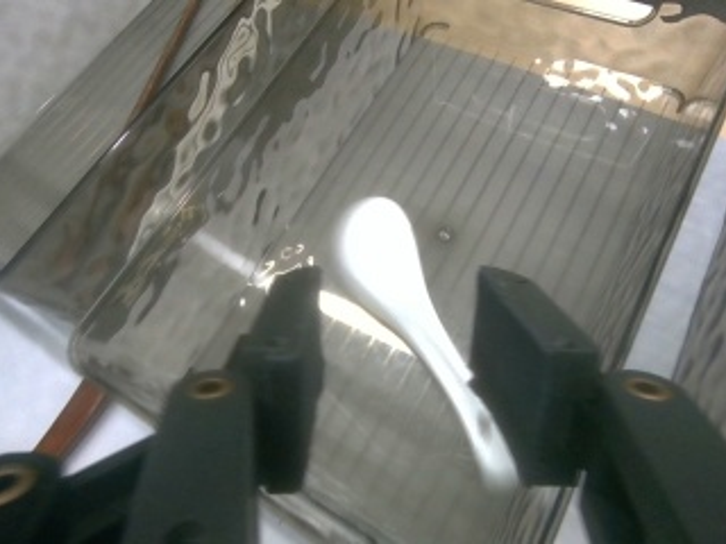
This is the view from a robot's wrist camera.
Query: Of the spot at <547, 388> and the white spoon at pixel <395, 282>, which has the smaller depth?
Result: spot at <547, 388>
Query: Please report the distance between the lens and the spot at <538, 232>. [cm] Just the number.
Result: 23.5
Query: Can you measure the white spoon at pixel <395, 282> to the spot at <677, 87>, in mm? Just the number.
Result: 174
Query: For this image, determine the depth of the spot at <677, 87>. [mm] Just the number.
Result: 248
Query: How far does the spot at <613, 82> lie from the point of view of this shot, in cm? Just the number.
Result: 26.0
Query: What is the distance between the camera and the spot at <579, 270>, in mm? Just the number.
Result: 224
